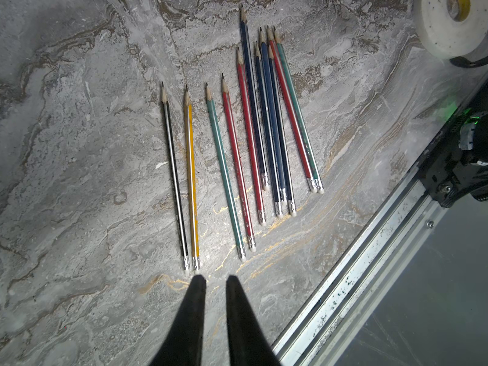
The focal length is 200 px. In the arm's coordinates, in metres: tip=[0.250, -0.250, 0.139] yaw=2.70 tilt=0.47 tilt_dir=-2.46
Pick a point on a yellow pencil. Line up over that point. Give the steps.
Yellow pencil: at (188, 121)
Going straight down, the gripper lands at: (192, 219)
Offset right in the picture ≈ -0.003 m
Offset up in the picture ≈ 0.096 m
Picture right, in the arm's axes = (cos(yaw), sin(yaw)) = (cos(2.70), sin(2.70)) = (-0.904, 0.427)
Picture up, in the arm's axes = (-sin(yaw), cos(yaw)) = (-0.427, -0.904)
Move = offset right · picture right + offset up · picture up = -0.003 · (-0.904, 0.427) + 0.096 · (-0.427, -0.904) = (-0.038, -0.088) m
Target = tip + move = (0.250, -0.250) + (-0.038, -0.088) = (0.212, -0.338) m
Length of the move = √((-0.038)² + (-0.088)²) = 0.096 m
Lined up before the move (within 0.02 m)? 0.096 ≥ 0.02, so no
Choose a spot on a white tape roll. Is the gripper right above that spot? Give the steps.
White tape roll: at (450, 37)
Going straight down, the gripper lands at: (192, 219)
Offset right in the picture ≈ 0.341 m
Offset up in the picture ≈ 0.209 m
Picture right, in the arm's axes = (cos(yaw), sin(yaw)) = (cos(2.70), sin(2.70)) = (-0.904, 0.427)
Picture up, in the arm's axes = (-sin(yaw), cos(yaw)) = (-0.427, -0.904)
Move = offset right · picture right + offset up · picture up = 0.341 · (-0.904, 0.427) + 0.209 · (-0.427, -0.904) = (-0.398, -0.043) m
Target = tip + move = (0.250, -0.250) + (-0.398, -0.043) = (-0.148, -0.293) m
Length of the move = √((-0.398)² + (-0.043)²) = 0.400 m
Lined up (within 0.02 m)? 0.400 ≥ 0.02, so no
